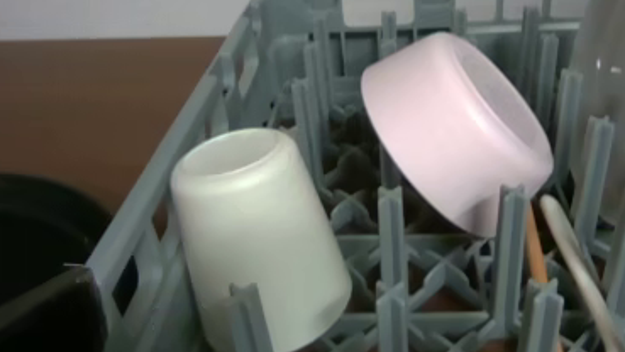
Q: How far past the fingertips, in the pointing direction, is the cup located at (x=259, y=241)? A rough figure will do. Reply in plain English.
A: Approximately 109 millimeters.
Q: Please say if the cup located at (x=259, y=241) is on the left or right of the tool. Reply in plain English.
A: The cup located at (x=259, y=241)? left.
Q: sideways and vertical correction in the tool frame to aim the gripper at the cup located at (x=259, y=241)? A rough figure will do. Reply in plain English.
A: Shift 43 millimeters to the left and 76 millimeters down.
